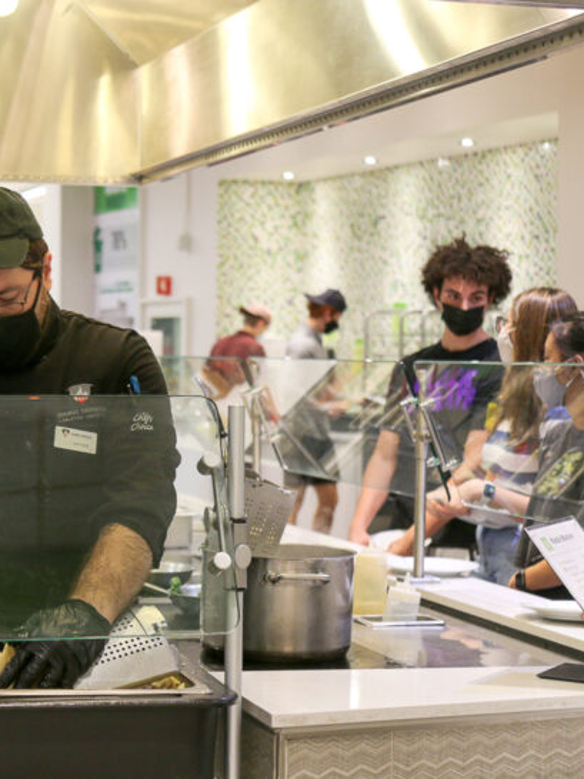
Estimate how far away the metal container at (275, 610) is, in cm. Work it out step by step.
Opposite edges: (202, 603), (353, 603)
Physical span ~ 27.0 cm
Span in pixels = 353 - 202 = 151 px
Focal length ~ 1290 px
Distance from the camera = focal length * physical span / span in pixels = 1290 * 27.0 / 151 = 230.7 cm
